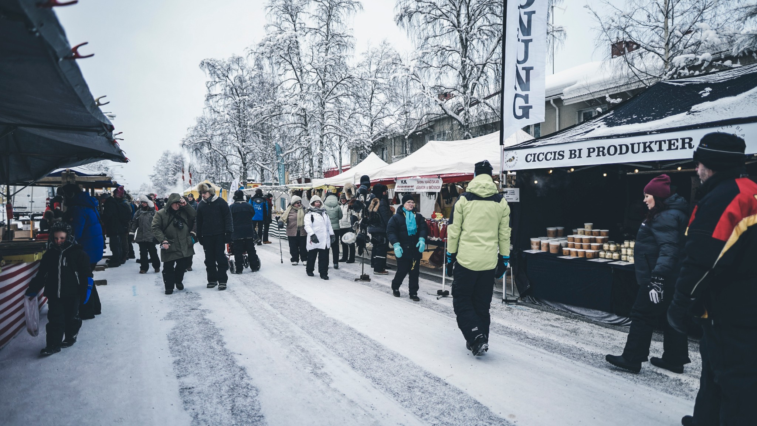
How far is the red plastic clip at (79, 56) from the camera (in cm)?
216.2
